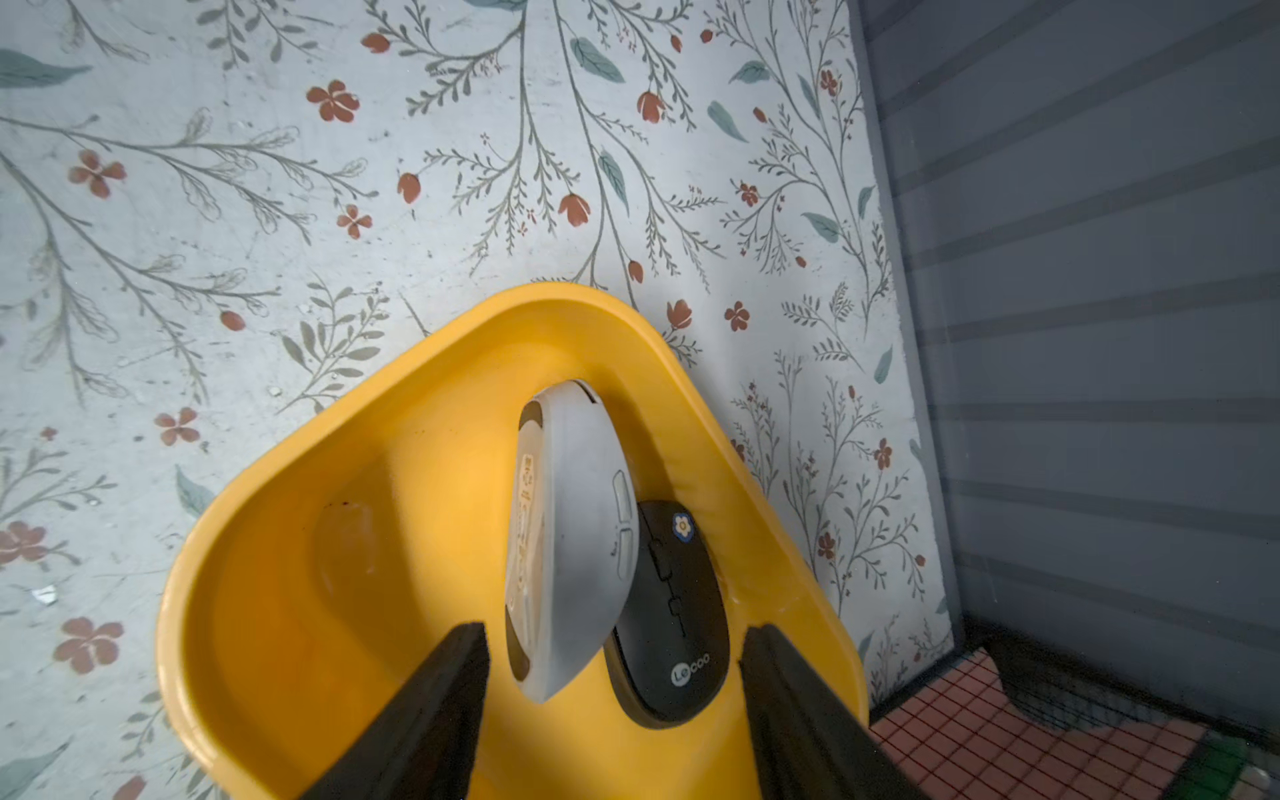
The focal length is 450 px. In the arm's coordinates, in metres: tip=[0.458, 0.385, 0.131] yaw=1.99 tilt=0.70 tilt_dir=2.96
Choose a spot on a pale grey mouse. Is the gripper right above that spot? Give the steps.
Pale grey mouse: at (575, 539)
Going straight down, the gripper lands at: (554, 581)
Offset right in the image ~ 0.005 m
Offset up in the image ~ 0.012 m
Image right, in the arm's axes = (cos(yaw), sin(yaw)) = (cos(1.99), sin(1.99)) = (-0.407, 0.913)
Image up, in the arm's axes = (-sin(yaw), cos(yaw)) = (-0.913, -0.407)
Move = offset right * image right + offset up * image up = 0.005 * (-0.407, 0.913) + 0.012 * (-0.913, -0.407) = (-0.013, 0.000) m
Goal = tip + move = (0.458, 0.385) + (-0.013, 0.000) = (0.445, 0.385) m
Distance to move = sqrt((-0.013)**2 + 0.000**2) = 0.013 m
Lined up (within 0.02 m)? 0.013 < 0.02, so yes
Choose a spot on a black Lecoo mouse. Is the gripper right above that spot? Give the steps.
Black Lecoo mouse: at (671, 609)
Going straight down, the gripper lands at: (554, 581)
Offset right in the image ~ 0.063 m
Offset up in the image ~ -0.026 m
Image right, in the arm's axes = (cos(yaw), sin(yaw)) = (cos(1.99), sin(1.99)) = (-0.407, 0.913)
Image up, in the arm's axes = (-sin(yaw), cos(yaw)) = (-0.913, -0.407)
Move = offset right * image right + offset up * image up = 0.063 * (-0.407, 0.913) + (-0.026) * (-0.913, -0.407) = (-0.002, 0.068) m
Goal = tip + move = (0.458, 0.385) + (-0.002, 0.068) = (0.456, 0.453) m
Distance to move = sqrt((-0.002)**2 + 0.068**2) = 0.068 m
Lined up (within 0.02 m)? 0.068 >= 0.02, so no
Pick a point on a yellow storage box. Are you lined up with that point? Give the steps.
Yellow storage box: at (416, 361)
Going straight down, the gripper lands at: (554, 581)
Offset right in the image ~ -0.043 m
Offset up in the image ~ 0.062 m
Image right, in the arm's axes = (cos(yaw), sin(yaw)) = (cos(1.99), sin(1.99)) = (-0.407, 0.913)
Image up, in the arm's axes = (-sin(yaw), cos(yaw)) = (-0.913, -0.407)
Move = offset right * image right + offset up * image up = -0.043 * (-0.407, 0.913) + 0.062 * (-0.913, -0.407) = (-0.039, -0.064) m
Goal = tip + move = (0.458, 0.385) + (-0.039, -0.064) = (0.419, 0.321) m
Distance to move = sqrt((-0.039)**2 + (-0.064)**2) = 0.075 m
Lined up (within 0.02 m)? 0.075 >= 0.02, so no
